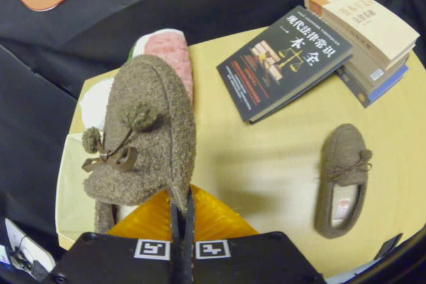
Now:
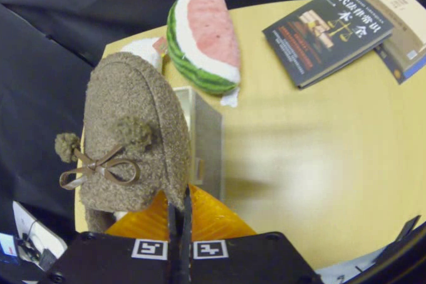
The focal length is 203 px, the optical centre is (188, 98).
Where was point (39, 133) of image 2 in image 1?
[27, 158]
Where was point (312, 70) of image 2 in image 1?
[260, 105]
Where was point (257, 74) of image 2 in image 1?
[210, 112]
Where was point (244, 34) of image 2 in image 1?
[202, 71]
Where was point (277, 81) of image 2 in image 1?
[229, 118]
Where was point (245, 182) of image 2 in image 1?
hidden
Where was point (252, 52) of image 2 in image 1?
[207, 89]
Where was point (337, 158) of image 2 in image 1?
[289, 193]
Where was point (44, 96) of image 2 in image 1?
[31, 125]
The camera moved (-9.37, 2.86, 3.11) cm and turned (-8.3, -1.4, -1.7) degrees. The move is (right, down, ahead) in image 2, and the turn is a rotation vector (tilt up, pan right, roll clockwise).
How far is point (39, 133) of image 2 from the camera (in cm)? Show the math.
In image 1: (27, 158)
Lens distortion: too large to triangulate
Depth ≈ 73.3 cm
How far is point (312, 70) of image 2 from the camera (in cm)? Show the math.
In image 1: (260, 105)
Lens distortion: too large to triangulate
Depth ≈ 33.1 cm
